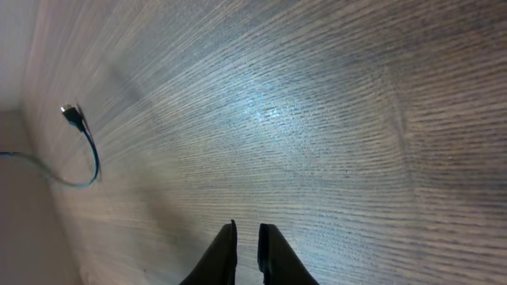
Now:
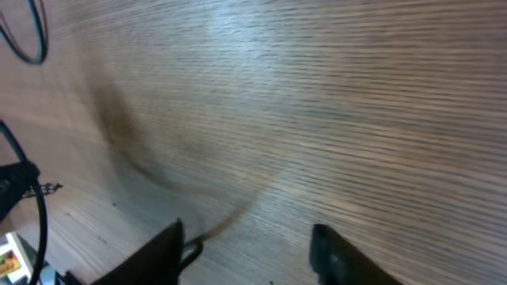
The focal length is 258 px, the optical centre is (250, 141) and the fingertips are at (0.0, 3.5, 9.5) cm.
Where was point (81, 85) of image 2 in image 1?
[127, 190]
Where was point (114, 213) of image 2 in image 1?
[145, 277]
